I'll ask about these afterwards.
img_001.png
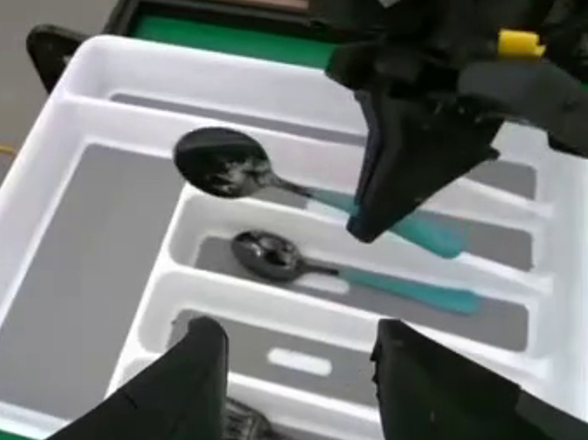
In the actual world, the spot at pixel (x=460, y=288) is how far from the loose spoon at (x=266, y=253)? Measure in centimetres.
13.7 cm.
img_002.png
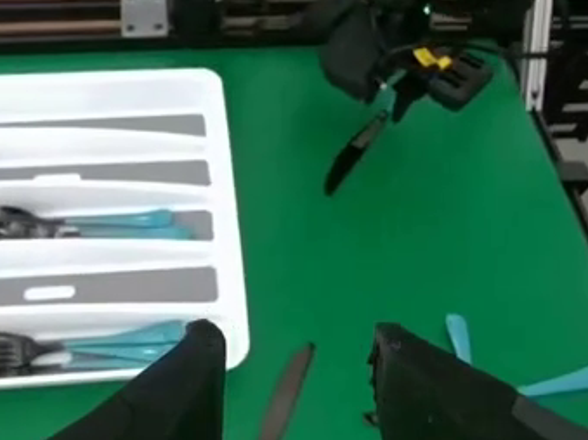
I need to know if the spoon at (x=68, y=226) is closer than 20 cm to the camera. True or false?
False.
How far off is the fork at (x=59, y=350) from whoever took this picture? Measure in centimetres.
43.4 cm.
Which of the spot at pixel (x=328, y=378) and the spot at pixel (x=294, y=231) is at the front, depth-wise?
The spot at pixel (x=328, y=378).
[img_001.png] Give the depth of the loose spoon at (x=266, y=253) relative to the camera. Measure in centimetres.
38.8 cm.
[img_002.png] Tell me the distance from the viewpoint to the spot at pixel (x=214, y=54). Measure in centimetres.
64.1 cm.
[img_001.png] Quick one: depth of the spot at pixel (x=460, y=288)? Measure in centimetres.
39.7 cm.
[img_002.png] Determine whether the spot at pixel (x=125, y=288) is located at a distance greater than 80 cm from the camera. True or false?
False.
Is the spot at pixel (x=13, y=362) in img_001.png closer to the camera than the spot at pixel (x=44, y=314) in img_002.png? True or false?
True.
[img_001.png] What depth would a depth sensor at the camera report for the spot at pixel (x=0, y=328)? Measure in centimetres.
37.1 cm.
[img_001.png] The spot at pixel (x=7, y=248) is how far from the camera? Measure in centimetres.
37.9 cm.
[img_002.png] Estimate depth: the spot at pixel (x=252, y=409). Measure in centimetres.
43.9 cm.
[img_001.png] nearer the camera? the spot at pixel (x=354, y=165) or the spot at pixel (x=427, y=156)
The spot at pixel (x=427, y=156).
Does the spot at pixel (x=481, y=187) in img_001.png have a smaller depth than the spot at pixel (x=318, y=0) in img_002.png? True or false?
True.
